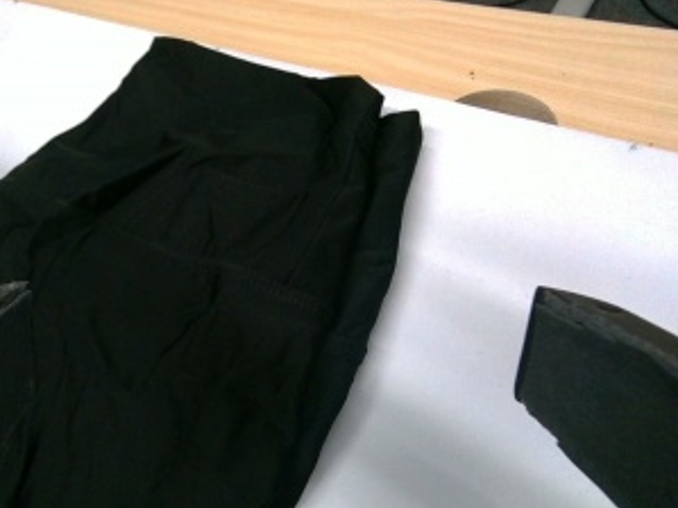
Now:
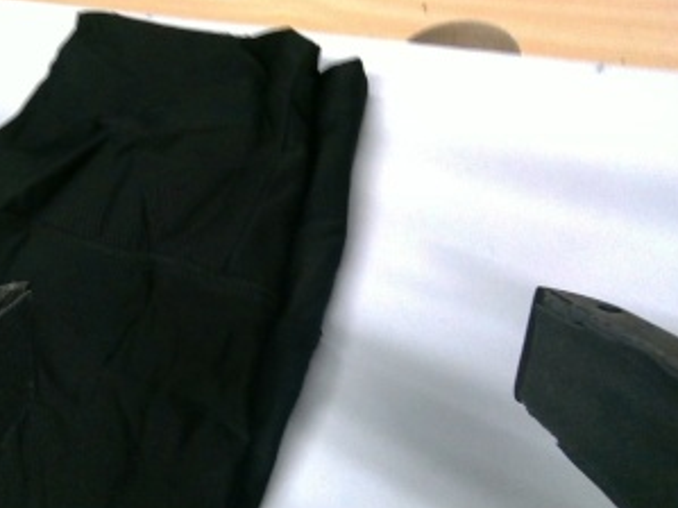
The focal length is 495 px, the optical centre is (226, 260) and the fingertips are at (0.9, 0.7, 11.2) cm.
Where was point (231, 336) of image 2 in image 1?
[286, 342]
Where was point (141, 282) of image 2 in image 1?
[205, 284]
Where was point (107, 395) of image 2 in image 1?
[162, 385]
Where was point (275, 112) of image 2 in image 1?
[340, 147]
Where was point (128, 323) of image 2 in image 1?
[188, 320]
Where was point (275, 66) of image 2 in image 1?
[343, 108]
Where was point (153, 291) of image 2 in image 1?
[216, 294]
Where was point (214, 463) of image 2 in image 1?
[261, 457]
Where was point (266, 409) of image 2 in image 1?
[313, 411]
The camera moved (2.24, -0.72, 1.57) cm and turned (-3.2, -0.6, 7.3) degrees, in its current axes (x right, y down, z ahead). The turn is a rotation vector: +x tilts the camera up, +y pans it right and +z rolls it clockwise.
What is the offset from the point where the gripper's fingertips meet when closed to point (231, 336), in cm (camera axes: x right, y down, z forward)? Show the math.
Same point in image 1: (286, 342)
Lens distortion: small
Corrected for the turn = (286, 342) rotated by (3.2, 0.6, -7.3) degrees = (299, 305)
Disparity in x = 299 - 231 = 68 px
Pixels from centre = 299 - 226 = 73 px
Depth = (focal length * move right - pixels from centre * move ahead) / disparity = (495 * 2.24 - 73 * 1.57) / 68 = (1108.8 - 114.61) / 68 = 994.19 / 68 = 14.6 cm
Right of the camera = (x - centre x) * depth / focal length = (231 - 226) * 14.6 / 495 = 0.1 cm
Down from the camera = (y - centre y) * depth / focal length = (336 - 260) * 14.6 / 495 = 2.2 cm
Offset = (right, down, depth) - fingertips = (0.1, 2.2, 14.6) - (0.9, 0.7, 11.2) = (-0.8, 1.5, 3.4) cm
Between the fingers? no
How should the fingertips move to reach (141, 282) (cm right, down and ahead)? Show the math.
Same point in image 1: (205, 284)
Lens distortion: small
Corrected for the turn = (205, 284) rotated by (3.2, 0.6, -7.3) degrees = (212, 259)
Disparity in x = 212 - 141 = 71 px
Pixels from centre = 212 - 226 = -14 px
Depth = (focal length * move right - pixels from centre * move ahead) / disparity = (495 * 2.24 - (-14) * 1.57) / 71 = (1108.8 - (-21.98)) / 71 = 1130.78 / 71 = 15.9 cm
Right of the camera = (x - centre x) * depth / focal length = (141 - 226) * 15.9 / 495 = -2.7 cm
Down from the camera = (y - centre y) * depth / focal length = (282 - 260) * 15.9 / 495 = 0.7 cm
Offset = (right, down, depth) - fingertips = (-2.7, 0.7, 15.9) - (0.9, 0.7, 11.2) = (-3.6, 0.0, 4.7) cm
Between the fingers? no
